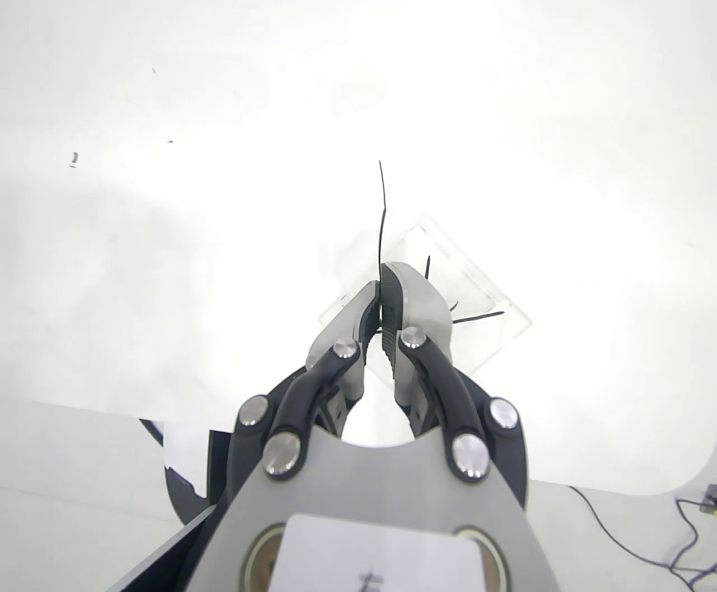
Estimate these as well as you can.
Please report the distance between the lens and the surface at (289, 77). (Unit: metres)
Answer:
0.18
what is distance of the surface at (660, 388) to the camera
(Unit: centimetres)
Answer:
19
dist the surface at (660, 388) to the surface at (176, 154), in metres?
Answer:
0.41
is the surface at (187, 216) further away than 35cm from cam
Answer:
No.
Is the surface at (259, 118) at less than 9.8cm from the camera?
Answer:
No.
